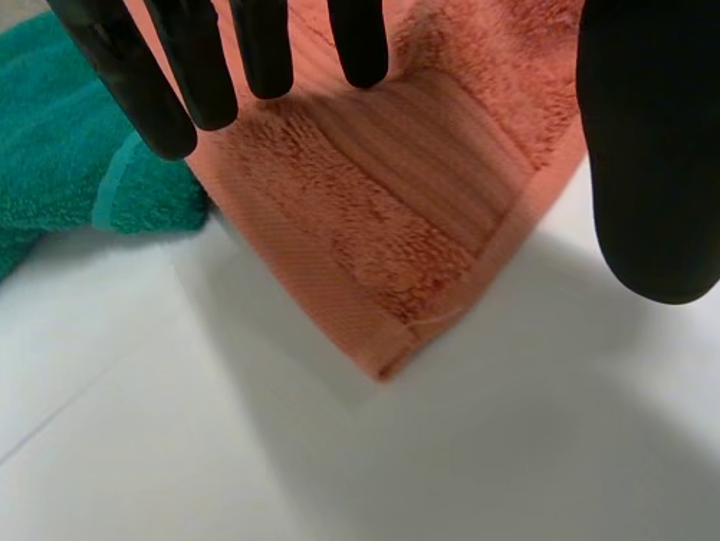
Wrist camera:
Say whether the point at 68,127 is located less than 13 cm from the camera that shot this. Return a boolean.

false

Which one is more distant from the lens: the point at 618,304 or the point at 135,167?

The point at 135,167 is the more distant one.

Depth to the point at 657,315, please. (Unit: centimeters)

The point at 657,315 sits about 13.6 cm away.

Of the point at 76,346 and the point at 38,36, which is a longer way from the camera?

The point at 38,36, it's more distant.

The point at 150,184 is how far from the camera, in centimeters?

20.4 cm.

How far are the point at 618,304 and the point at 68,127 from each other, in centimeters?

roughly 21.7 cm

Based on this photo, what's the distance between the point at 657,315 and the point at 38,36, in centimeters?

The distance is about 32.2 cm.

